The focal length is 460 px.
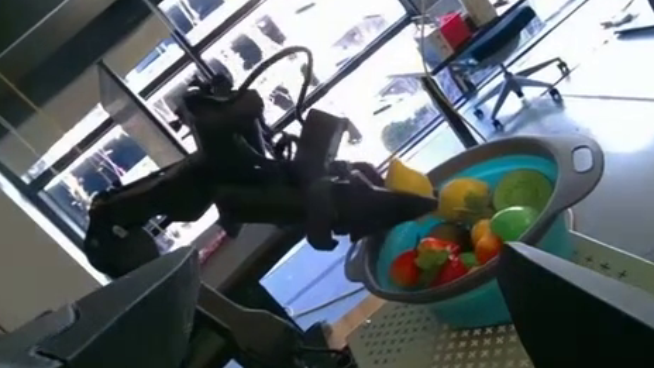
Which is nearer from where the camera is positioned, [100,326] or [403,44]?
[100,326]

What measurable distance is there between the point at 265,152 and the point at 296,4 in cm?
333.6

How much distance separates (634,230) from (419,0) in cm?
244.5

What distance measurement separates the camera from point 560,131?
256.1 cm

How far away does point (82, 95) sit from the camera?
10.600 feet

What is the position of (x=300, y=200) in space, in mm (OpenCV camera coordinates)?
(-24, 15, 420)

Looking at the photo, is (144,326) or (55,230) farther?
(55,230)

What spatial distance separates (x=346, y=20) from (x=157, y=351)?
145.56 inches

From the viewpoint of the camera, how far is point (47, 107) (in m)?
3.196

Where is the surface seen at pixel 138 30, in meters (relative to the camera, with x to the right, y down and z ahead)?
(-1.367, -1.116, 3.255)

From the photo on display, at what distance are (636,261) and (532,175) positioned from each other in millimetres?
101

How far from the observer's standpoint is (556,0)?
3.475 metres

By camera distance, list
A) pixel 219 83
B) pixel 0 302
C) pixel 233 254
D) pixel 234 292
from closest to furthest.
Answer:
pixel 219 83 < pixel 234 292 < pixel 233 254 < pixel 0 302

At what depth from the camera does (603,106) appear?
8.142ft

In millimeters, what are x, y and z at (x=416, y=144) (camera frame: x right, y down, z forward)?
(707, -314, 3642)

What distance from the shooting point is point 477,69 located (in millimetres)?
3121

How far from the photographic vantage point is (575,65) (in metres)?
3.065

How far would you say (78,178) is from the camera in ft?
11.029

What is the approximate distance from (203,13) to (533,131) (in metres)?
2.440

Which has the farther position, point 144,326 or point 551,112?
point 551,112

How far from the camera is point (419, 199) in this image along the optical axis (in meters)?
0.397

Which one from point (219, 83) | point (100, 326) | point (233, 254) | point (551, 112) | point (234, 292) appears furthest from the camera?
point (551, 112)

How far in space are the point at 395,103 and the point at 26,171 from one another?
9.209ft
